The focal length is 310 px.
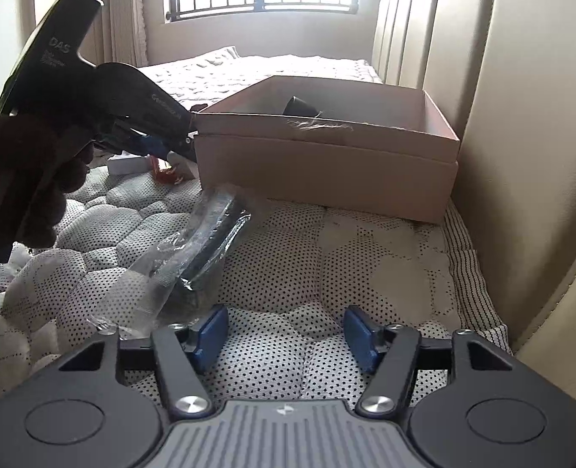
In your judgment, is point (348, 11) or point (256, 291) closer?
point (256, 291)

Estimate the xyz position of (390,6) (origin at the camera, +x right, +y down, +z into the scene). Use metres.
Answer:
(0.300, -0.666, 0.708)

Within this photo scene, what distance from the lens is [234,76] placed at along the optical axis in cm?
77.7

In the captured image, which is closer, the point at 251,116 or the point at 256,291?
the point at 256,291

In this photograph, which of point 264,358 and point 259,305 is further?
point 259,305

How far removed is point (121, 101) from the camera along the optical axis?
171 millimetres

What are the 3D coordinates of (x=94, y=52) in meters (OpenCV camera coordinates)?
(-1.526, -1.442, 1.840)

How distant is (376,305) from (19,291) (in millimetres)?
228

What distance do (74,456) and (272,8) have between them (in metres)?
2.370

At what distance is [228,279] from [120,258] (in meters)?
0.076

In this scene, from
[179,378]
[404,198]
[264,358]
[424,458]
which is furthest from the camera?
[404,198]

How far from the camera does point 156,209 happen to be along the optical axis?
0.243 meters

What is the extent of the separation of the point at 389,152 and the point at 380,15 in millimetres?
1041

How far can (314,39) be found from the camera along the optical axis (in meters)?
1.838

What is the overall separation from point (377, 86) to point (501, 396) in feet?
1.212

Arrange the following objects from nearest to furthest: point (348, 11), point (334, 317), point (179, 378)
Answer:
point (179, 378) → point (334, 317) → point (348, 11)

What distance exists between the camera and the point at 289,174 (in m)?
0.234

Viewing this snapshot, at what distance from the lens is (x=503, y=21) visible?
15.4 cm

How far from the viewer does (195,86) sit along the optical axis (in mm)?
681

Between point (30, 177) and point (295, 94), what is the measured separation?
31.7cm

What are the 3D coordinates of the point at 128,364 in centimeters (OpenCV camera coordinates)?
(-4.8, 3.9, 8.1)

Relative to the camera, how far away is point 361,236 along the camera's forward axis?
0.699 feet

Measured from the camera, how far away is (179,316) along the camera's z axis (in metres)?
0.146
